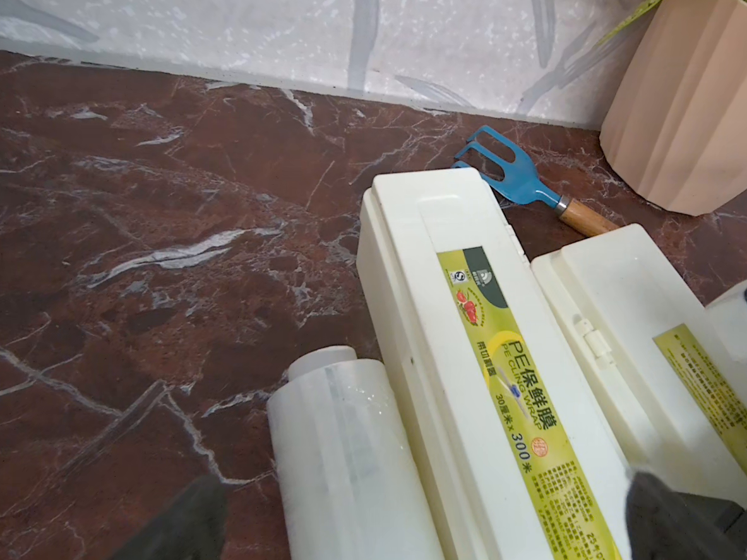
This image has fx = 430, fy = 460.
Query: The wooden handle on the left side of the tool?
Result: no
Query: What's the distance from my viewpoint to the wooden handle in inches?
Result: 15
